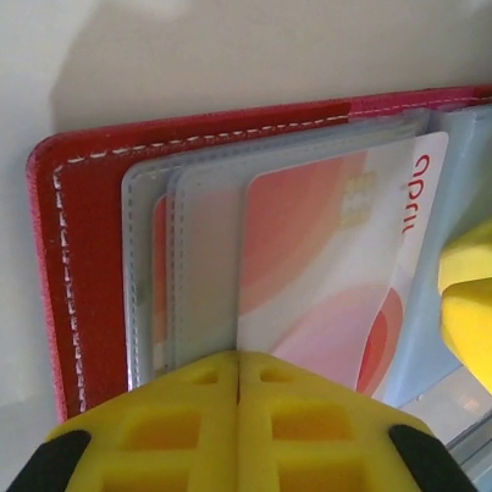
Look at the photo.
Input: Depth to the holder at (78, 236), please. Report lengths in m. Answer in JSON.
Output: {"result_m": 0.068}
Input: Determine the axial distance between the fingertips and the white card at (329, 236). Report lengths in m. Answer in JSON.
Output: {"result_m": 0.014}
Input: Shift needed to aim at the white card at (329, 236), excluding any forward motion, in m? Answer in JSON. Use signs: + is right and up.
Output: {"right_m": 0.018, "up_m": 0.024}
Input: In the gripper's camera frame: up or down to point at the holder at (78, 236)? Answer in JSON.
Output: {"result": "up"}
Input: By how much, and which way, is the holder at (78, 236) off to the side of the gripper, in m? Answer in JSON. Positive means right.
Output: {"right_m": -0.023}
